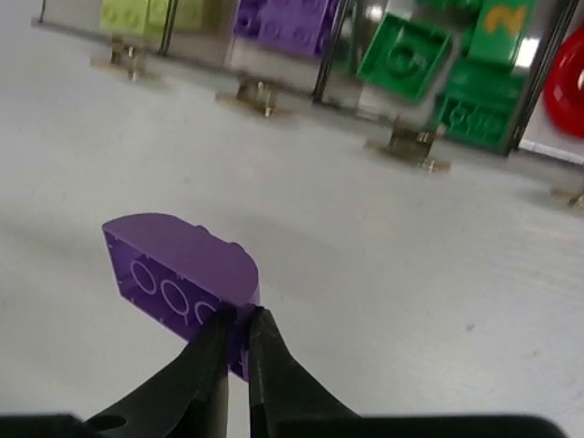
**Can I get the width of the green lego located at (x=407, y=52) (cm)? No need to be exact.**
About 3 cm across.

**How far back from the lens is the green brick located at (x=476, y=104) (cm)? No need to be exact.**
23 cm from the camera.

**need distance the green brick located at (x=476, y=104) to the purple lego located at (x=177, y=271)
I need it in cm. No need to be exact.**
I get 16 cm.

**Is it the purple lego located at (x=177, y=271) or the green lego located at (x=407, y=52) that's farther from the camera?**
The green lego is deeper.

